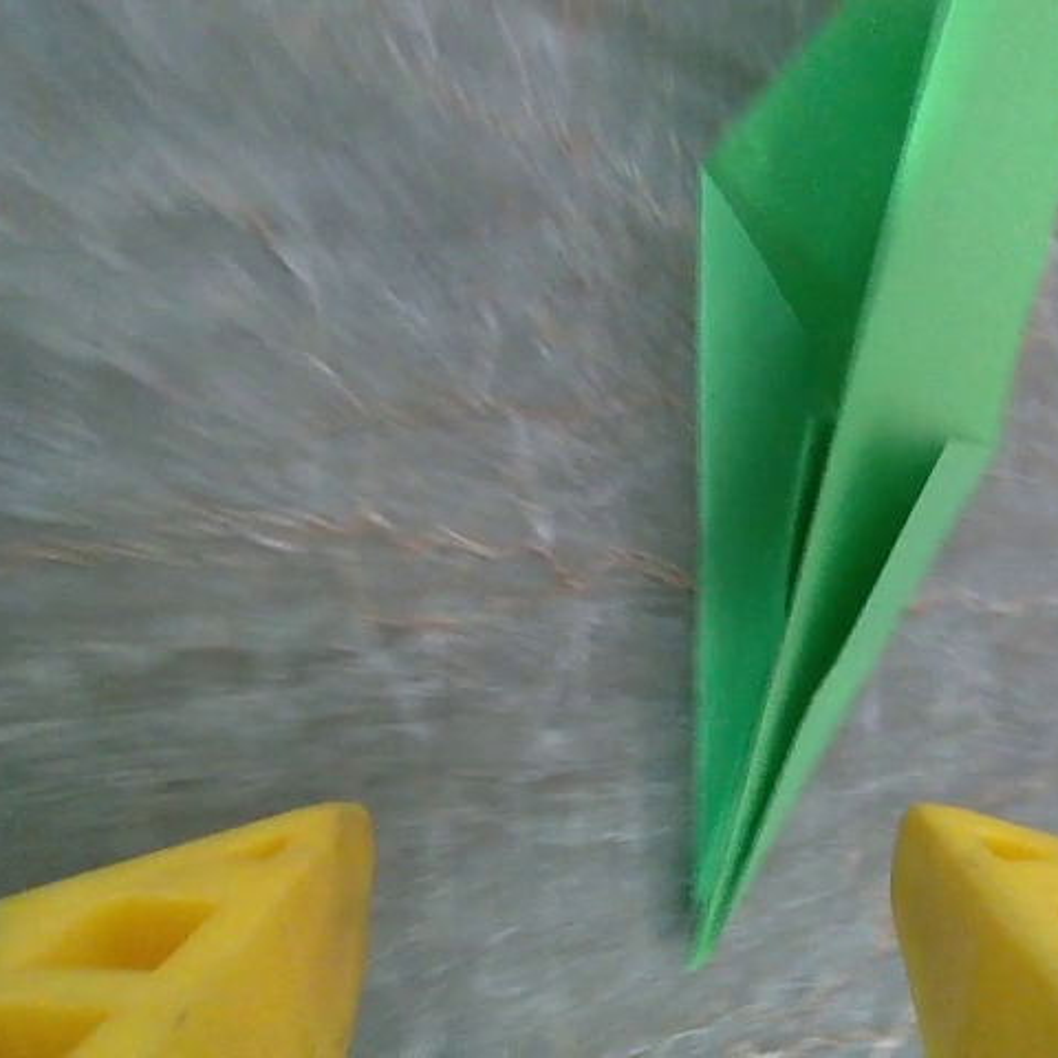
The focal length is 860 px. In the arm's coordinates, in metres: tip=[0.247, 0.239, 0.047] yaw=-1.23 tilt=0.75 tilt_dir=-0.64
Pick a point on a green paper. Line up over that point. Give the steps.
Green paper: at (818, 236)
Where the gripper would land: (477, 755)
Gap right in the image ≈ 0.061 m
Gap up in the image ≈ 0.080 m
Image right, in the arm's axes = (cos(yaw), sin(yaw)) = (cos(-1.23), sin(-1.23)) = (0.334, -0.942)
Image up, in the arm's axes = (-sin(yaw), cos(yaw)) = (0.942, 0.334)
Move = gap right × image right + gap up × image up = 0.061 × (0.334, -0.942) + 0.080 × (0.942, 0.334) = (0.096, -0.031) m
Goal = tip + move = (0.247, 0.239) + (0.096, -0.031) = (0.343, 0.208) m
Length of the move = √(0.096² + (-0.031)²) = 0.101 m
Lined up already (within 0.02 m)? 0.101 ≥ 0.02, so no
